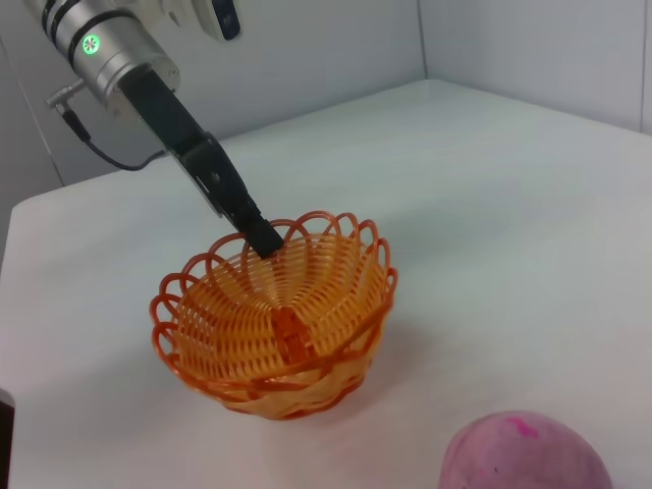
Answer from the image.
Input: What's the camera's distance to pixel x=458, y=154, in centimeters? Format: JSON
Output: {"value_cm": 62.8}
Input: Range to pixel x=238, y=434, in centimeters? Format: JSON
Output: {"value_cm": 33.2}
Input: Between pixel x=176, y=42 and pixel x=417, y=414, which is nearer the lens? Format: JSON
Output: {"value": "pixel x=417, y=414"}
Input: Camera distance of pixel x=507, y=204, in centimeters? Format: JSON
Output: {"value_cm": 50.9}
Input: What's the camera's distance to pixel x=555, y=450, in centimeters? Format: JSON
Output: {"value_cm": 22.6}
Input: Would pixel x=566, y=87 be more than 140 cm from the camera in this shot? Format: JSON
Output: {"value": false}
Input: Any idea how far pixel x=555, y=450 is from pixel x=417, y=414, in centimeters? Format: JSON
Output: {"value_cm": 10.2}
